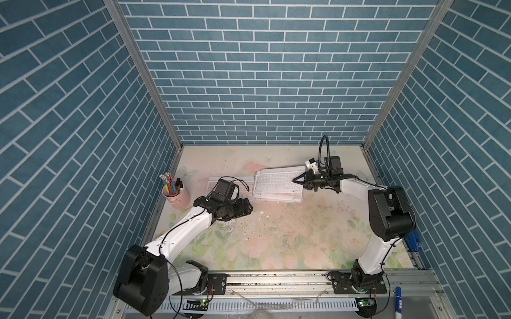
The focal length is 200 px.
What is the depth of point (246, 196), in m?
0.997
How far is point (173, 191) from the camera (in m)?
0.892
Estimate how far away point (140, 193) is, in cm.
88.0
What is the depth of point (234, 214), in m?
0.743
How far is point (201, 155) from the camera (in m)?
1.186
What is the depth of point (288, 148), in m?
1.219
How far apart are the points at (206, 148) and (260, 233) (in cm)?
63.9
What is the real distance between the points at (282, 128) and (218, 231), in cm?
66.8
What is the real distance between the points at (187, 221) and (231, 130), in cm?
75.0
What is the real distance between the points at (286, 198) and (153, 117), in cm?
79.8
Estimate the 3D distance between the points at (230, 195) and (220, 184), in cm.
5.6
